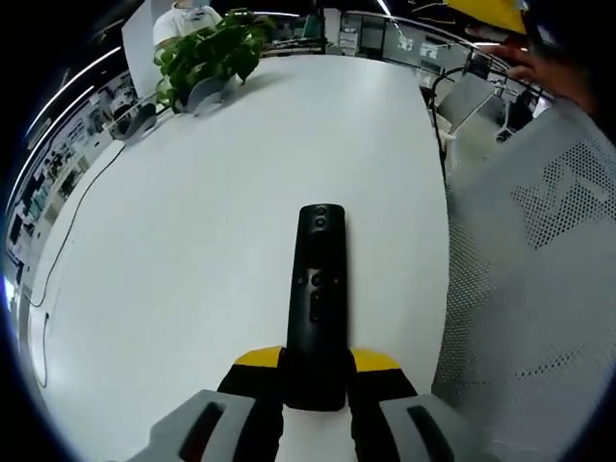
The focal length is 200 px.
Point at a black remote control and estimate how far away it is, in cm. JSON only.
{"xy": [315, 356], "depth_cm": 9.7}
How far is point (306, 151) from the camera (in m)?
0.229
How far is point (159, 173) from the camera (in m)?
0.230
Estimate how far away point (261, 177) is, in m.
0.206
